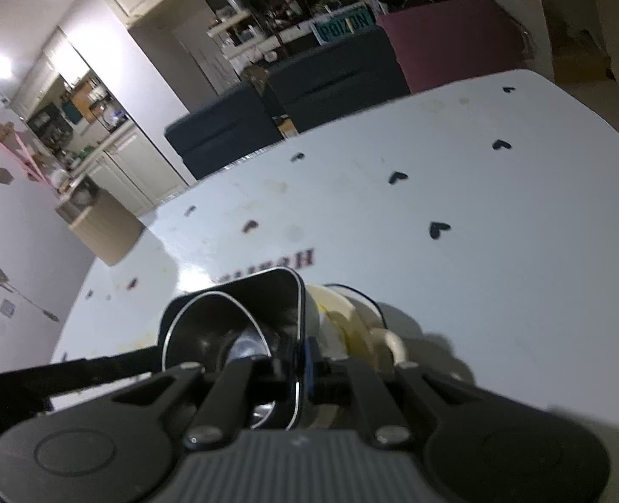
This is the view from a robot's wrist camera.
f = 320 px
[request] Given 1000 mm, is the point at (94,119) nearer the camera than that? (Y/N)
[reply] N
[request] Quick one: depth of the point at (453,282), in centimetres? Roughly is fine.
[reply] 27 cm
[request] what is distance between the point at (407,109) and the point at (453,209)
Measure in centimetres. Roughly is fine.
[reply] 28 cm
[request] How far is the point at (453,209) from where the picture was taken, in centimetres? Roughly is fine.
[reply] 32 cm
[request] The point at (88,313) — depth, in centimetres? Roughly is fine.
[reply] 60 cm
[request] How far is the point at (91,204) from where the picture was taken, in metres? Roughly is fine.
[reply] 0.59 m
